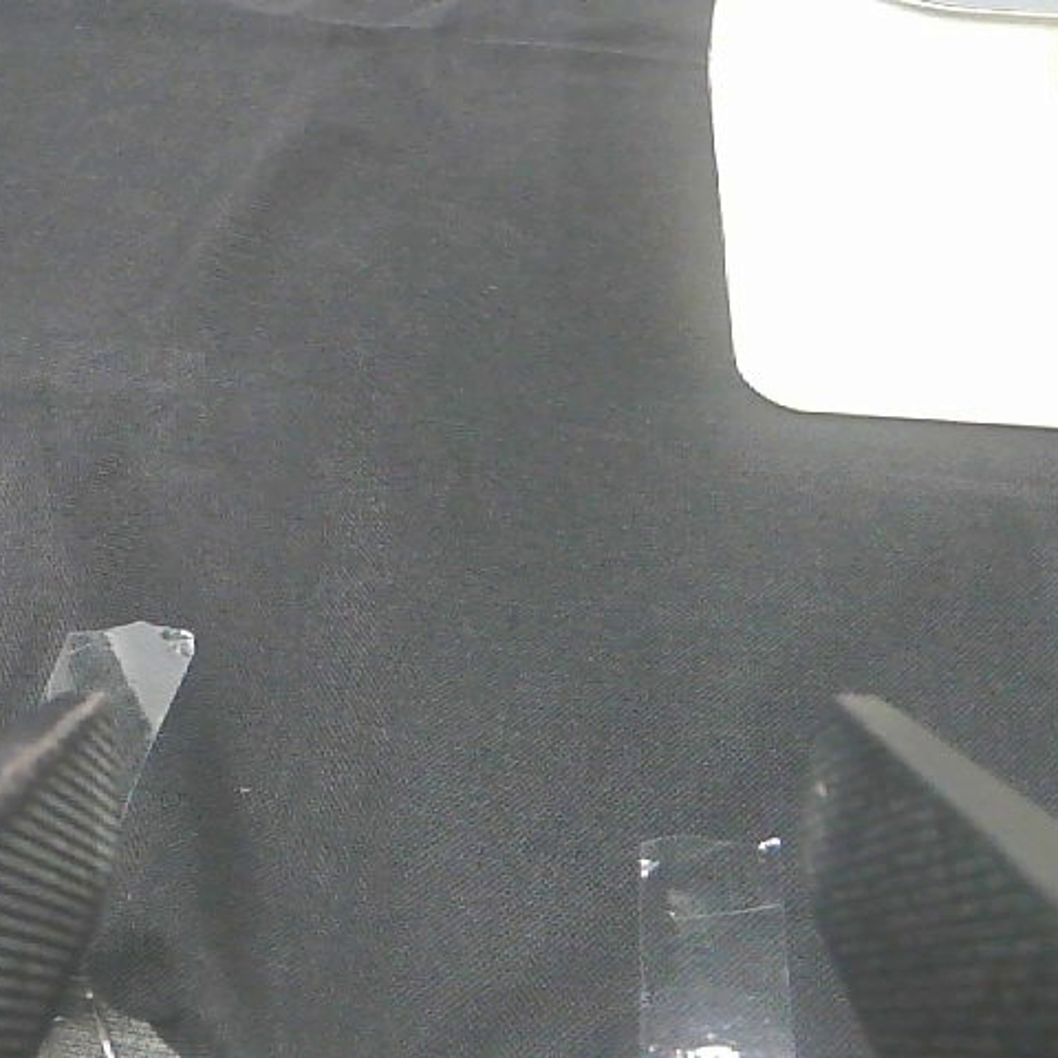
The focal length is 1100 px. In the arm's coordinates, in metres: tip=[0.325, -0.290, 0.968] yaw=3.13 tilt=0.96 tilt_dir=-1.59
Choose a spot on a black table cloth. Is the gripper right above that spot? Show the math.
Black table cloth: pixel (419, 395)
Spot straight below the gripper: below the picture
Gap right in the picture ≈ -0.008 m
Gap up in the picture ≈ 0.276 m
Picture right, in the arm's axes = (cos(yaw), sin(yaw)) = (cos(3.13), sin(3.13)) = (-1.000, 0.012)
Picture up, in the arm's axes = (-sin(yaw), cos(yaw)) = (-0.012, -1.000)
Move = gap right × picture right + gap up × picture up = -0.008 × (-1.000, 0.012) + 0.276 × (-0.012, -1.000) = (0.005, -0.276) m
Target = tip + move = (0.325, -0.290) + (0.005, -0.276) = (0.330, -0.566) m
Length of the move = √(0.005² + (-0.276)²) = 0.276 m
Lined up (within 0.02 m)? 0.276 ≥ 0.02, so no
